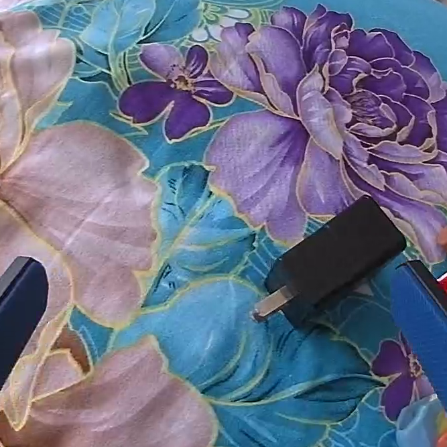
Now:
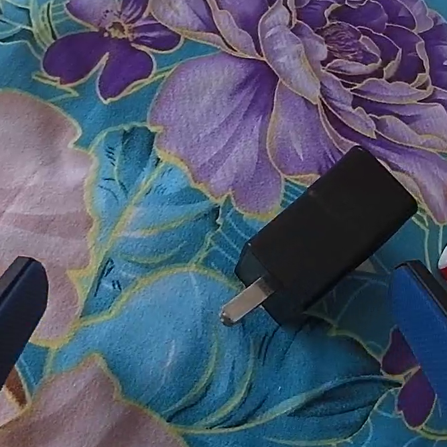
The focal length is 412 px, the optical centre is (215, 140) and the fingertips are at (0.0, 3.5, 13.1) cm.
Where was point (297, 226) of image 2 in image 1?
[314, 249]
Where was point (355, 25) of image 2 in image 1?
[377, 94]
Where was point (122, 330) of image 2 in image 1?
[173, 319]
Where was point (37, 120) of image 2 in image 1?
[112, 150]
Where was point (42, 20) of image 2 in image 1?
[119, 66]
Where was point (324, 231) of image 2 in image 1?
[335, 255]
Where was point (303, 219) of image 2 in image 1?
[319, 245]
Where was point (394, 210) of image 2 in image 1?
[389, 244]
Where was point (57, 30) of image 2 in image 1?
[132, 77]
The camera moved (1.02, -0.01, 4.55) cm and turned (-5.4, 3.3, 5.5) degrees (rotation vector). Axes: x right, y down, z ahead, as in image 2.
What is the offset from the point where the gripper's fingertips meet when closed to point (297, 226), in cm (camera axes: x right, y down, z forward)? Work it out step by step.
Same point in image 1: (314, 249)
Lens distortion: too large to triangulate
Depth ≈ 11.5 cm
Right of the camera = (x − centre x) × depth ÷ focal length = (297 − 215) × 11.5 ÷ 412 = 2.3 cm
Down from the camera = (y − centre y) × depth ÷ focal length = (226 − 140) × 11.5 ÷ 412 = 2.4 cm
Offset = (right, down, depth) − fingertips = (2.3, 2.4, 11.5) − (0.0, 3.5, 13.1) = (2.3, -1.1, -1.6) cm
Between the fingers? maybe
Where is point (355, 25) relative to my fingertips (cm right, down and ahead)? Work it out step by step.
Same point in image 1: (377, 94)
Lens distortion: too large to triangulate
Depth ≈ 22.5 cm
Right of the camera ≈ 8.2 cm
Down from the camera ≈ -6.7 cm
Offset = (right, down, depth) − fingertips = (8.2, -6.7, 22.5) − (0.0, 3.5, 13.1) = (8.2, -10.2, 9.4) cm
Between the fingers? no
